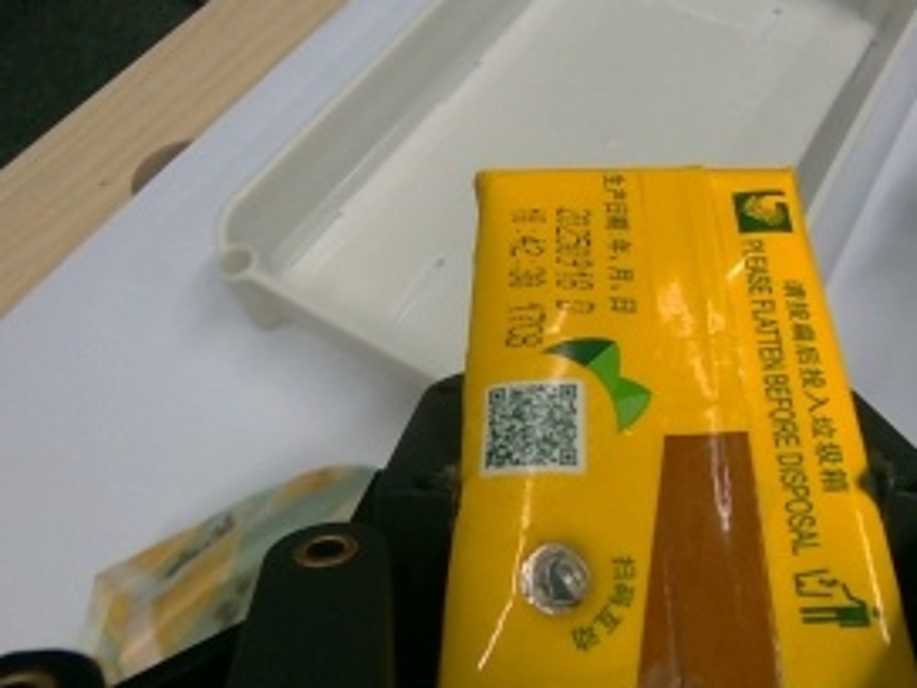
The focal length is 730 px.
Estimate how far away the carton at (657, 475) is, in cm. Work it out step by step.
Actual size: about 4.1 cm
Endpoints: (463, 475), (864, 475)
Apparent size = 864 - 463 = 401 px
Depth = focal length * actual size / apparent size = 730 * 4.1 / 401 = 7.5 cm
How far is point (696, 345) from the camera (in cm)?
8.0
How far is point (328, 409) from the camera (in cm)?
29.1
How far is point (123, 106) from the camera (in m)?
0.404
